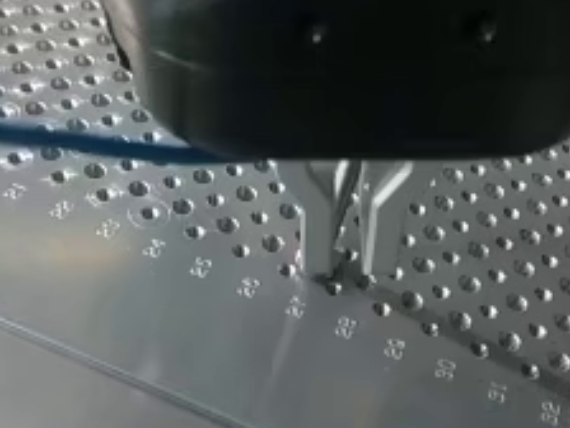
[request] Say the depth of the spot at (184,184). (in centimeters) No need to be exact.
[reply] ~32 centimeters
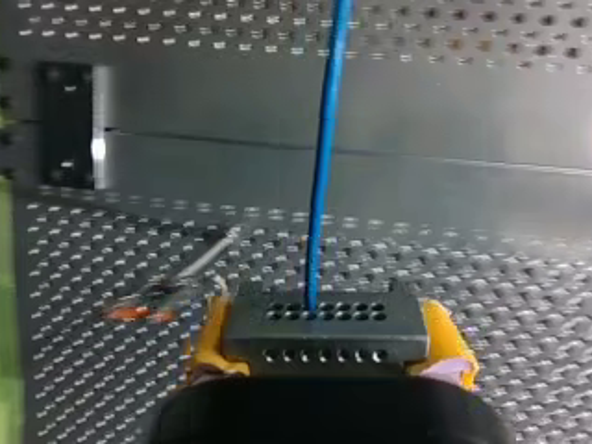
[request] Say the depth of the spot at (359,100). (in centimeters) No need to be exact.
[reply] ~42 centimeters
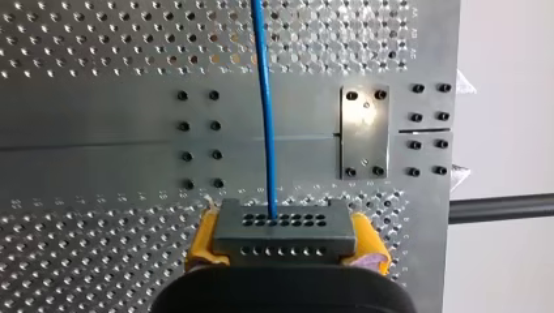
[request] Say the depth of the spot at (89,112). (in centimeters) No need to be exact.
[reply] ~38 centimeters
